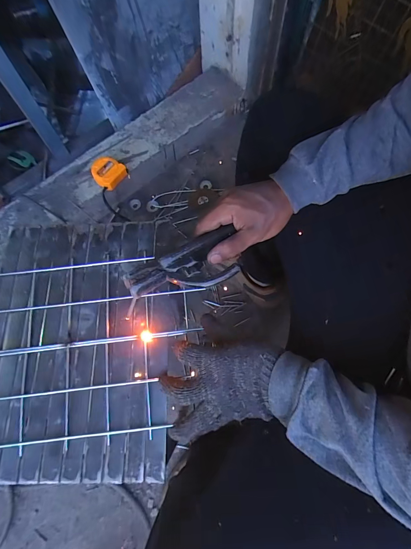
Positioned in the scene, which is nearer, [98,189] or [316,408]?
[316,408]

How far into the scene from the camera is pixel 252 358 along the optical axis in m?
0.33

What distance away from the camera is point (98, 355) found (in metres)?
0.40

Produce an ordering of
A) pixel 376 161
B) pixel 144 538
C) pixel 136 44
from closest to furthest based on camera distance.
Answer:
pixel 376 161, pixel 144 538, pixel 136 44

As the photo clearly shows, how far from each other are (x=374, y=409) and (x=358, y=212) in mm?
252

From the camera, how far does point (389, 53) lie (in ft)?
2.01

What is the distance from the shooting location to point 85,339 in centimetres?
39.9

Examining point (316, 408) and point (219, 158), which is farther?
point (219, 158)

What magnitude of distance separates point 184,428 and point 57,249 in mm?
313

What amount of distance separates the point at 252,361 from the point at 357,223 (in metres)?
0.24

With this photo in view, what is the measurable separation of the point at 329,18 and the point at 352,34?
0.06 m

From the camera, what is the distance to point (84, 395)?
1.264 feet

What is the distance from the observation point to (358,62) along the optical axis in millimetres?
658

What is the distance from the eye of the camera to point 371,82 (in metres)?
0.65

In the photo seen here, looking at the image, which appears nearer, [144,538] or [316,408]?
[316,408]

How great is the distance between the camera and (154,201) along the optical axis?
2.921 ft

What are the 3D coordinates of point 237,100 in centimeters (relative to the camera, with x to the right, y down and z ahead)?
(10.1, -55.4, 94.7)

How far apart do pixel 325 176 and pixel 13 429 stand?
1.601ft

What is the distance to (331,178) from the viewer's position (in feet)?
1.09

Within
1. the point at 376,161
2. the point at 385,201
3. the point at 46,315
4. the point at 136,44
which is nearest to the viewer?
the point at 376,161

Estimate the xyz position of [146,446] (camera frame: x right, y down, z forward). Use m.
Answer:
(-0.073, 0.210, 0.364)

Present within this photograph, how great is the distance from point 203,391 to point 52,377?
0.690 ft

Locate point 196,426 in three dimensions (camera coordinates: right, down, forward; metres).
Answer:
(-0.010, 0.176, 0.345)
